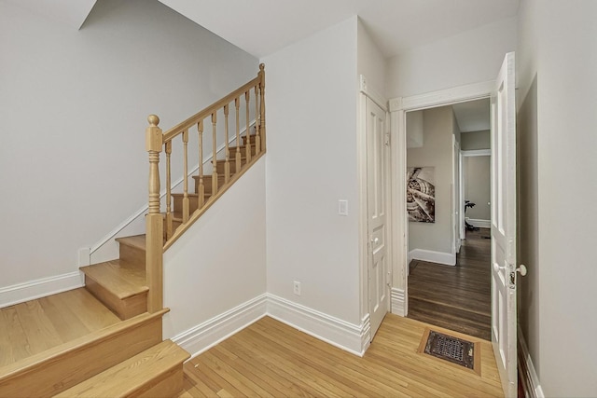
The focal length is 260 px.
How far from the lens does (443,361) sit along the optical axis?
2.00 m

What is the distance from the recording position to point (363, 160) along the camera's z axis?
84.2 inches

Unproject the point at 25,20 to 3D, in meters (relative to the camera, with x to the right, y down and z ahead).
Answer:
(-2.19, -1.43, 2.11)

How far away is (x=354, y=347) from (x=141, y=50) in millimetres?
3572

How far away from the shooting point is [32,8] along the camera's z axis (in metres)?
2.12

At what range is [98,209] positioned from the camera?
253 centimetres

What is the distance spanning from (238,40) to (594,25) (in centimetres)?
237

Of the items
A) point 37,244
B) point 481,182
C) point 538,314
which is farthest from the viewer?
point 481,182

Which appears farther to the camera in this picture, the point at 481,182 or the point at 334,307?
the point at 481,182

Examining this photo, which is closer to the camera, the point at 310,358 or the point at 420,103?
the point at 310,358

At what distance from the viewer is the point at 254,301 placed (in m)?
2.63

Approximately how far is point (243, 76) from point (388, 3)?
2536 mm

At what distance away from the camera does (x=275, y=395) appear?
169 centimetres

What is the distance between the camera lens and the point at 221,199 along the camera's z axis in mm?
2320

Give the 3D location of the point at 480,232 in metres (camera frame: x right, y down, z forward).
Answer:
(5.37, 0.99, 7.74)

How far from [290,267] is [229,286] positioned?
60 cm

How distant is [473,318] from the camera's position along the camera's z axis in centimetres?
267

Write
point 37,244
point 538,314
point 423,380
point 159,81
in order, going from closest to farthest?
point 538,314 < point 423,380 < point 37,244 < point 159,81

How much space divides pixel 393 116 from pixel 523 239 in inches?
60.5

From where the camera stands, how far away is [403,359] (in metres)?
2.03

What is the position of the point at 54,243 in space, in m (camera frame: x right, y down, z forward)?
(-2.11, 0.39, 2.28)

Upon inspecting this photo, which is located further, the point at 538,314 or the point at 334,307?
the point at 334,307

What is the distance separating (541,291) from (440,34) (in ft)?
7.06
